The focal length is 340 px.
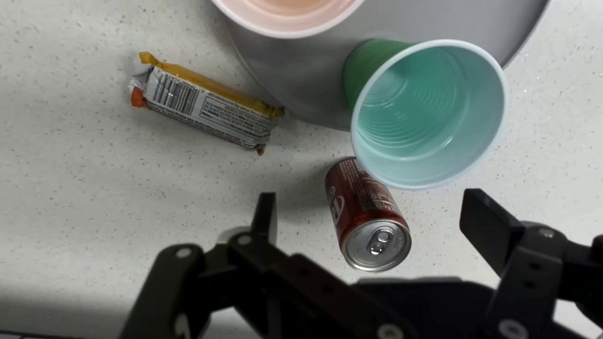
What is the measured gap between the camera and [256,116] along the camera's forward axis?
0.29 m

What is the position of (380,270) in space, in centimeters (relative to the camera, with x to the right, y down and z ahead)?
(6.1, 8.5, 27.8)

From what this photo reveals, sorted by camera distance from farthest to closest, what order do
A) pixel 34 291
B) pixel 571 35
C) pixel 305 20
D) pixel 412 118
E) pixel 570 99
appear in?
pixel 34 291, pixel 570 99, pixel 571 35, pixel 412 118, pixel 305 20

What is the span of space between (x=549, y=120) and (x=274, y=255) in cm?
35.4

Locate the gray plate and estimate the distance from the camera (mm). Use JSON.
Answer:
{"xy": [305, 80], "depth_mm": 299}

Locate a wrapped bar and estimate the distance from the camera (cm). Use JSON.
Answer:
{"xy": [207, 106], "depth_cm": 28.3}

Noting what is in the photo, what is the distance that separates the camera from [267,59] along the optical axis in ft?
0.94

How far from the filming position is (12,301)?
40.2cm

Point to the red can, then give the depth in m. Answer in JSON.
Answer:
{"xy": [360, 202], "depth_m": 0.274}

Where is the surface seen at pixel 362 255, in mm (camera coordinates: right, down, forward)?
(45, 70, 269)

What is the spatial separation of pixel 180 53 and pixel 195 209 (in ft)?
0.52

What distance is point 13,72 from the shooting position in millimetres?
285

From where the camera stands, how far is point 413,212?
38.4cm

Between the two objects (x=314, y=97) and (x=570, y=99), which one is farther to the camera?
(x=570, y=99)

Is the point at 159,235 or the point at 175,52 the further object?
the point at 159,235

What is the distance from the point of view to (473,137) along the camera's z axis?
0.22 meters

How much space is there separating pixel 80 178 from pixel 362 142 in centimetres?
28.0

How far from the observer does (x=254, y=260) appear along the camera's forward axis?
0.10m

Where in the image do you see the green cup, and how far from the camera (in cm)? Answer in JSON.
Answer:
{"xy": [426, 117], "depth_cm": 26.2}

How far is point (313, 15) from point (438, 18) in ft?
0.49

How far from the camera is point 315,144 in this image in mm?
336
